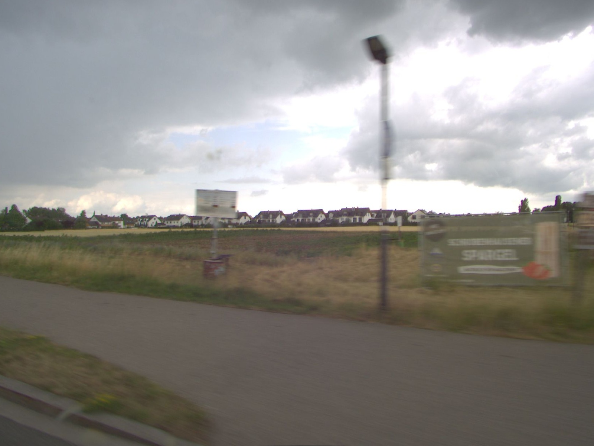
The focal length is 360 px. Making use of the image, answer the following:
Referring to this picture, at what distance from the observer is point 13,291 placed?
29.4 ft

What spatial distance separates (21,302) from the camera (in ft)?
24.8

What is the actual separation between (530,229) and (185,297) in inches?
336

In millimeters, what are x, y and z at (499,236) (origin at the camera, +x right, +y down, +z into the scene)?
(5242, 324, 9338)

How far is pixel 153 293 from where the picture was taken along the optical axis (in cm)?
852

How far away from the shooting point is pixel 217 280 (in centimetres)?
897

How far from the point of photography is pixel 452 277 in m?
9.46

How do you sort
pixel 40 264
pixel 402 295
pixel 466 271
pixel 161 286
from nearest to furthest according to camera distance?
pixel 402 295
pixel 161 286
pixel 466 271
pixel 40 264

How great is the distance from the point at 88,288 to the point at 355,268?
9.67 m

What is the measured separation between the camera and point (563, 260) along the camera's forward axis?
894 centimetres

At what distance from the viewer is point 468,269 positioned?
9433mm

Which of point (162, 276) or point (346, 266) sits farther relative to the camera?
point (346, 266)

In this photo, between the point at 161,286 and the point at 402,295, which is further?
the point at 161,286

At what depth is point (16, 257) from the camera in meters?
14.8

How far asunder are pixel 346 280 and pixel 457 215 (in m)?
3.92

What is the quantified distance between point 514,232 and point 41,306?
10.8 metres

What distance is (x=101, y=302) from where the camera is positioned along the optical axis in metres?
7.62

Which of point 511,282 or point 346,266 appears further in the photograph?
point 346,266

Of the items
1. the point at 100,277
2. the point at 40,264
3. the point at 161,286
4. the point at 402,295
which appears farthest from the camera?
the point at 40,264

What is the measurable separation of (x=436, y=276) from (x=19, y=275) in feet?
43.2

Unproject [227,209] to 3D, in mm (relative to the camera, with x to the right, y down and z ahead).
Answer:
(-1888, -348, 10001)

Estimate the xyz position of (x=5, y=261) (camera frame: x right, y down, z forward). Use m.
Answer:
(-11.25, 1.44, 14.22)

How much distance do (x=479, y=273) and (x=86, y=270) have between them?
11.2 meters
